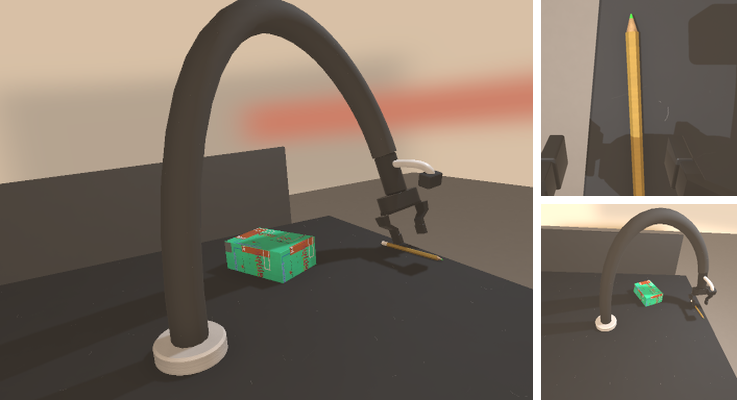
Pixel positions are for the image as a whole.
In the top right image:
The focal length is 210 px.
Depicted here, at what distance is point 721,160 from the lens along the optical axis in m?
0.14

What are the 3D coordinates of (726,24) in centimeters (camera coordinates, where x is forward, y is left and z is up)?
(12.6, -5.2, 4.3)

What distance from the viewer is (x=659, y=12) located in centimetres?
12.4

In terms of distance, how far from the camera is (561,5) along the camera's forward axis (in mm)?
942

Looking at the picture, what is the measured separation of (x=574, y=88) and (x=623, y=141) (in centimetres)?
93.9

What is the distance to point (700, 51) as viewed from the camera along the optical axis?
12.9cm

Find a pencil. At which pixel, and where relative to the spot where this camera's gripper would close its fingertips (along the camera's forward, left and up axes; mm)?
(635, 107), offset (13, -10, 24)

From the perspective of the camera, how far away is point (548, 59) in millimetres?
987

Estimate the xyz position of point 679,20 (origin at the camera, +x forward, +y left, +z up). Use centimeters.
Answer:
(12.5, -2.4, 4.6)

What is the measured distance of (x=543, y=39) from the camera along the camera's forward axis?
0.97 meters

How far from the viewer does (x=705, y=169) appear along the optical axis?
144 millimetres

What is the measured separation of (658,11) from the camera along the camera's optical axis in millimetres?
124

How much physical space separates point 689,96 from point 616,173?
0.240 feet

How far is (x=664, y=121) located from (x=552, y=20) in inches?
39.41
